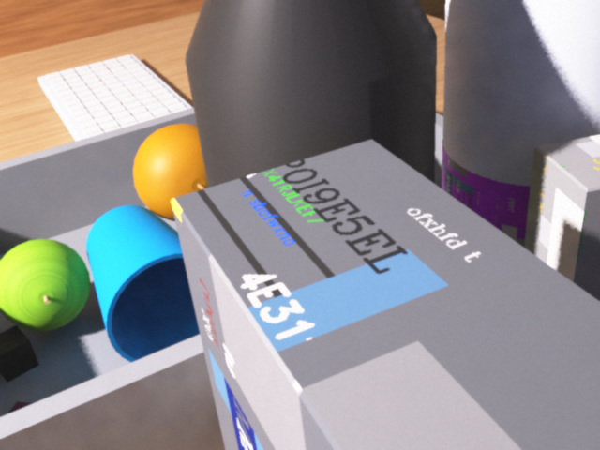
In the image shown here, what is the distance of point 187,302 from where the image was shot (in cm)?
47.8

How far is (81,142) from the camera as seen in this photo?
22.67 inches

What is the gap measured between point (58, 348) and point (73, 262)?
61mm

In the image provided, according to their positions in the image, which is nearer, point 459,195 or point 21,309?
point 459,195

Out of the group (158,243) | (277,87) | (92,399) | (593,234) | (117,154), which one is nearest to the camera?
(277,87)

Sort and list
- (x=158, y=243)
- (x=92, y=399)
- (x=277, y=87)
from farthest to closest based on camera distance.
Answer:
(x=158, y=243)
(x=92, y=399)
(x=277, y=87)

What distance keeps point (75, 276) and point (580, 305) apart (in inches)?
14.98

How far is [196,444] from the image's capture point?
1.232 feet

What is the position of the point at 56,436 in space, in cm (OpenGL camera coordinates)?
(-11.4, -9.9, -32.7)

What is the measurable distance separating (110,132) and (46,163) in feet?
0.192

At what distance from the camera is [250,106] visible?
0.712 feet

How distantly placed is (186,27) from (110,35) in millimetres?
120

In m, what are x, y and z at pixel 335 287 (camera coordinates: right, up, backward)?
(0.007, -0.013, -0.147)

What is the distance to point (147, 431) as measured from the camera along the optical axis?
0.354m

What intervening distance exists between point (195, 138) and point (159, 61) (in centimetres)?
52.5

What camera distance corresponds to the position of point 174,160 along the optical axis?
0.473 m

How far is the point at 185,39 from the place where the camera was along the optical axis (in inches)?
40.90

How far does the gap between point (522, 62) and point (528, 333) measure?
0.568 ft

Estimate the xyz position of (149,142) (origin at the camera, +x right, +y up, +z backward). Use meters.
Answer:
(-0.104, 0.057, -0.485)

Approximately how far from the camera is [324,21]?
0.208 metres

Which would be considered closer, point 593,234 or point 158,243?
point 593,234

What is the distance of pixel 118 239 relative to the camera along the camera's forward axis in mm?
444
